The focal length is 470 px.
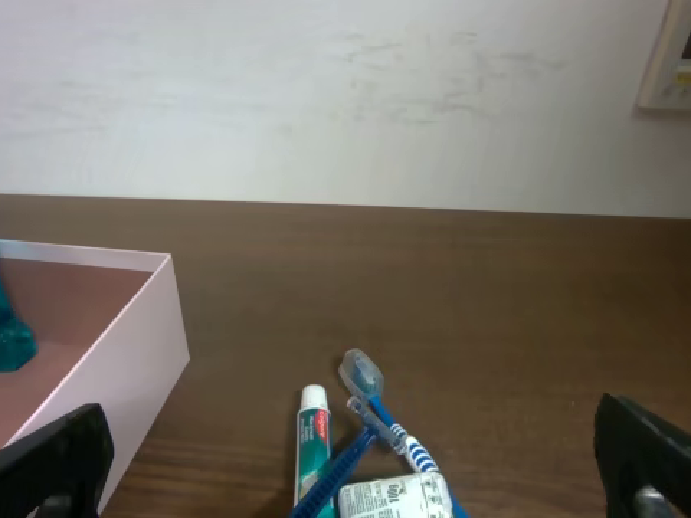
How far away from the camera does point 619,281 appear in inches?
19.05

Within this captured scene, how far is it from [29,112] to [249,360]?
18.48 inches

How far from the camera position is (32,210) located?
0.582 metres

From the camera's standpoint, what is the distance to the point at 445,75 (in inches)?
21.54

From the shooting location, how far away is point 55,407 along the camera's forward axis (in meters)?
0.198

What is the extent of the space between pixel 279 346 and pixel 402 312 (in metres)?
0.115

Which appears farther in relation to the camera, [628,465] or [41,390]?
[41,390]

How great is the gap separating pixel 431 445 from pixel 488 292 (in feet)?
0.652

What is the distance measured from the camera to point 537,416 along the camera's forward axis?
12.60 inches

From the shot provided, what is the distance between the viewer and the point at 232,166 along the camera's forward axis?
0.607 m

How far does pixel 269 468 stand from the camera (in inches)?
10.86

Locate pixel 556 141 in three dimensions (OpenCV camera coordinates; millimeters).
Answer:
(263, -147, 587)

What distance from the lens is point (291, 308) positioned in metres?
0.419

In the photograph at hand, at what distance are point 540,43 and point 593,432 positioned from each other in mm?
549

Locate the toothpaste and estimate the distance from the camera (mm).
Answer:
[314,446], 266 mm

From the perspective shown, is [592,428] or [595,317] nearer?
[592,428]

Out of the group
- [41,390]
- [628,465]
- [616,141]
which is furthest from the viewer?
[616,141]

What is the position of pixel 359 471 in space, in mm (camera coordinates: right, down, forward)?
(8, 125, 276)
